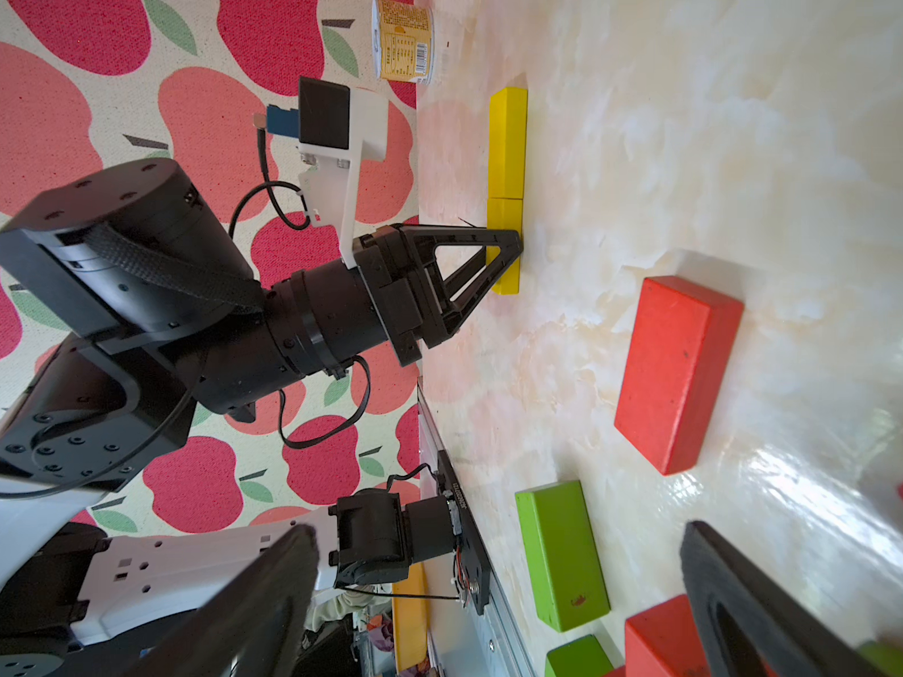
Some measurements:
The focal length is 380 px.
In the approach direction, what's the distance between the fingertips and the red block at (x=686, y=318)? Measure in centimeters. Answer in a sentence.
The forward distance from the fingertips along the gripper's pointing direction to the red block at (x=686, y=318) is 4.7 cm.
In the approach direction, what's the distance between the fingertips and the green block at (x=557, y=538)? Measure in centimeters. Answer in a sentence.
The forward distance from the fingertips along the gripper's pointing direction to the green block at (x=557, y=538) is 6.9 cm.
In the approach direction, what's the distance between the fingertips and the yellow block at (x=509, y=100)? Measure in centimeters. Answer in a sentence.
The forward distance from the fingertips along the gripper's pointing direction to the yellow block at (x=509, y=100) is 20.5 cm.
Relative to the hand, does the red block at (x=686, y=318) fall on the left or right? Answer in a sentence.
The red block at (x=686, y=318) lies to the gripper's right.
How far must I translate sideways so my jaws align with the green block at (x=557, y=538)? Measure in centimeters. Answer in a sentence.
The side-to-side move that centers the gripper on the green block at (x=557, y=538) is 3.2 cm to the right.
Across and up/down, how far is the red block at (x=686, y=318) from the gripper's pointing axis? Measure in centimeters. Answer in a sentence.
The alignment correction needed for the red block at (x=686, y=318) in the gripper's own frame is 6.0 cm to the right and 3.7 cm up.
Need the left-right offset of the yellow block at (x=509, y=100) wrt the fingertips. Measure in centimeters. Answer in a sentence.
To line the gripper up with the yellow block at (x=509, y=100), it needs to move 0.7 cm to the right.
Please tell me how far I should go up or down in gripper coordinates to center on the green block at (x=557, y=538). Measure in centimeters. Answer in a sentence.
The TCP, moving up or down in the gripper's own frame to center on the green block at (x=557, y=538), needs to go 9.1 cm down.
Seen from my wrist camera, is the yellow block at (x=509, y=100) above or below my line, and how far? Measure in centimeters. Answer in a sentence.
The up/down move of the end effector in its own frame that lines it up with the yellow block at (x=509, y=100) is 10.0 cm up.
